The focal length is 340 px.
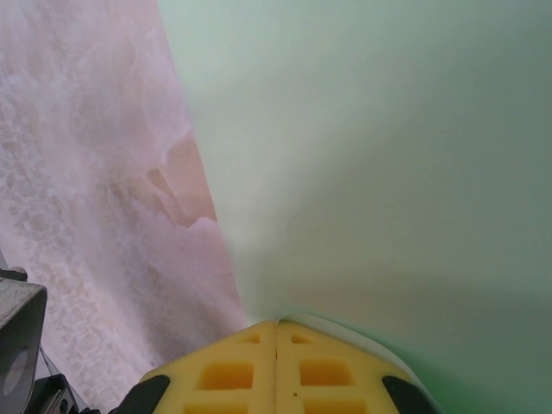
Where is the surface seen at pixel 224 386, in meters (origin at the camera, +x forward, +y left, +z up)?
(0.072, 0.011, -0.038)

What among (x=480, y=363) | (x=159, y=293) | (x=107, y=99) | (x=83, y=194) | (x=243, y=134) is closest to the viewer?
(x=480, y=363)

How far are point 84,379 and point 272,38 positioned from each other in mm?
394

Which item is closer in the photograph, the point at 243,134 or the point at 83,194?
the point at 243,134

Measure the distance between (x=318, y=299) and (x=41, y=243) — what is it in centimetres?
27.4

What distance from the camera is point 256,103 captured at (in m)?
0.075

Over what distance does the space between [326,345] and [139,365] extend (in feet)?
0.543

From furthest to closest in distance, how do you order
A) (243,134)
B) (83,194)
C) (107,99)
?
(83,194) > (107,99) > (243,134)

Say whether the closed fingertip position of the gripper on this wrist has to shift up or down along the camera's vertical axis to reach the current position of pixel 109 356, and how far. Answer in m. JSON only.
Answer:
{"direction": "down", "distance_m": 0.069}

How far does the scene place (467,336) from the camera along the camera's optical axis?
60mm

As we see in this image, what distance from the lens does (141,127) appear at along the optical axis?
0.363 ft

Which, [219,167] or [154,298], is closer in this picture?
[219,167]

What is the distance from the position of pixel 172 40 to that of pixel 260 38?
1.21 inches

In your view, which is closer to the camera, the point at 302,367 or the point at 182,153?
the point at 302,367

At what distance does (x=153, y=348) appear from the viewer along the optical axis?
0.172 meters

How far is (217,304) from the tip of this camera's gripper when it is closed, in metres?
0.030

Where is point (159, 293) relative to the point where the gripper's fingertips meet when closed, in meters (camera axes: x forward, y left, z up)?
(0.052, 0.051, 0.000)

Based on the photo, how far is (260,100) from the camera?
0.244ft

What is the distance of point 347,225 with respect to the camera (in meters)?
0.069

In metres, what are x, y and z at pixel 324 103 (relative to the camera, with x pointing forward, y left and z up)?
(0.064, -0.009, 0.020)

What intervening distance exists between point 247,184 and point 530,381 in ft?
0.220

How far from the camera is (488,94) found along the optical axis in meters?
0.047

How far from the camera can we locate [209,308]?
120mm

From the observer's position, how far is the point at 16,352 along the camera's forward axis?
0.260 ft

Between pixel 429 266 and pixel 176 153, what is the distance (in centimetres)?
7.6

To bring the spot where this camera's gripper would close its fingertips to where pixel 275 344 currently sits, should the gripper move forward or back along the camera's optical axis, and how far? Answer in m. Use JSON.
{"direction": "back", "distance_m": 0.017}

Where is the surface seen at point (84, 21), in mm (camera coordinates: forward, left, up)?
(113, 65, 64)
